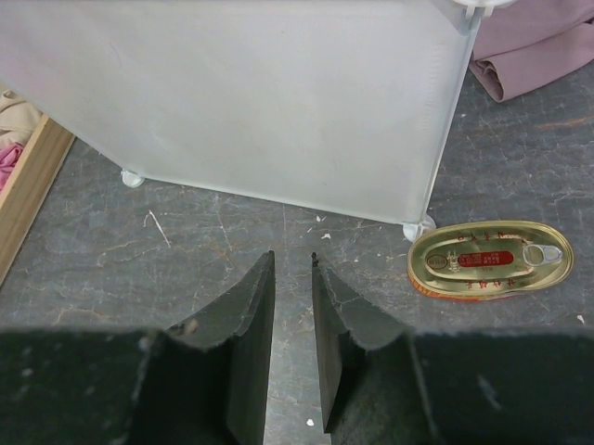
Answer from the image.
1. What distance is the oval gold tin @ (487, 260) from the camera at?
35.1 centimeters
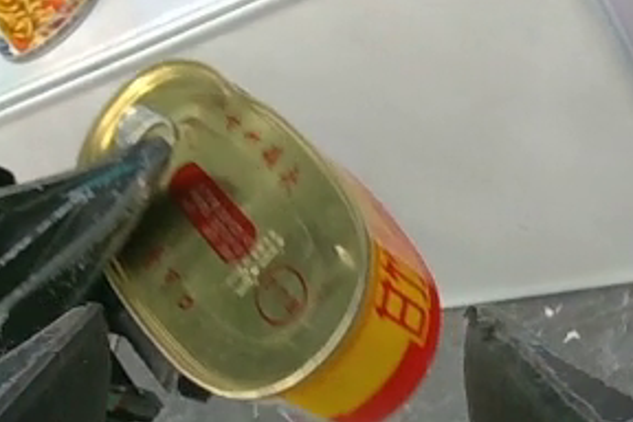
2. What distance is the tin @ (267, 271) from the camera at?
23.1 centimeters
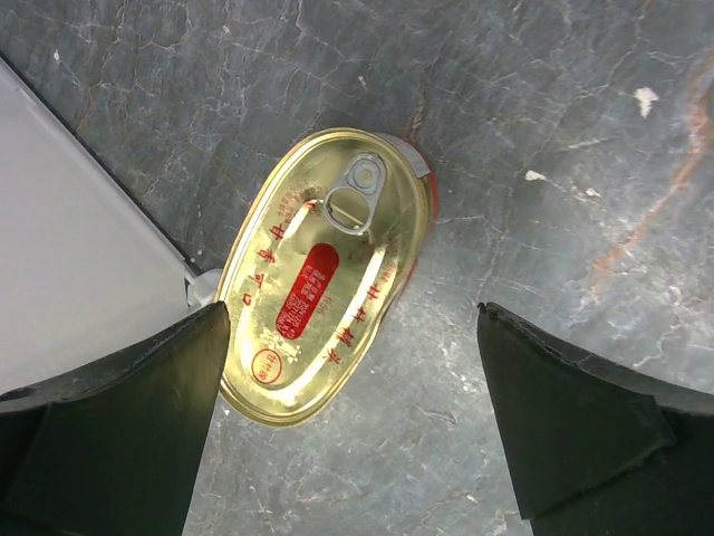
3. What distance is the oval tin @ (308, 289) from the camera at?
18.9 centimeters
